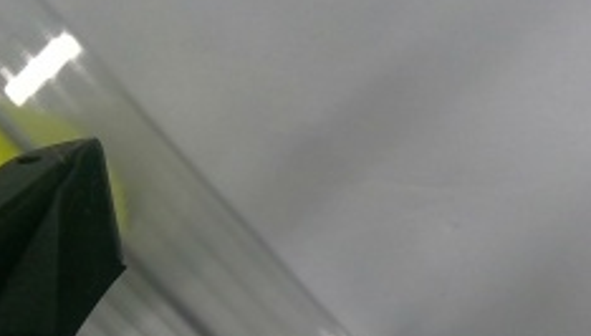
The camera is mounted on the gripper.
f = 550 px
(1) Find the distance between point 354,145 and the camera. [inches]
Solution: 7.4 in
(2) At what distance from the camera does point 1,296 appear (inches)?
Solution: 2.6 in
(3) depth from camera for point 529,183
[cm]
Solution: 18.3 cm
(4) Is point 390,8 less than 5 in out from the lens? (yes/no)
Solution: no
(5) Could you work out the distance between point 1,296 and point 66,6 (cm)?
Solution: 15.0 cm
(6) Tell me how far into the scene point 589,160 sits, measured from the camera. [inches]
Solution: 7.0 in
